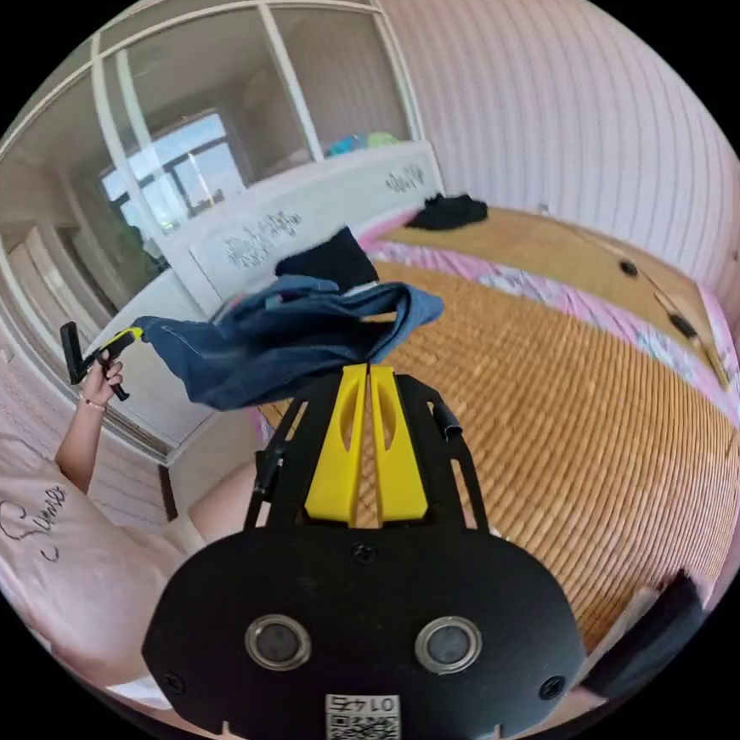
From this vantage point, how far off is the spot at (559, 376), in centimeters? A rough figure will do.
42cm
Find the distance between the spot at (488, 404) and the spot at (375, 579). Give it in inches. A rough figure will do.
18in
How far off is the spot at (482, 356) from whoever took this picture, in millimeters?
503mm
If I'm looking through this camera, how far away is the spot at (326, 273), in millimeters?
557mm
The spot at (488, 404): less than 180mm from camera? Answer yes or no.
No
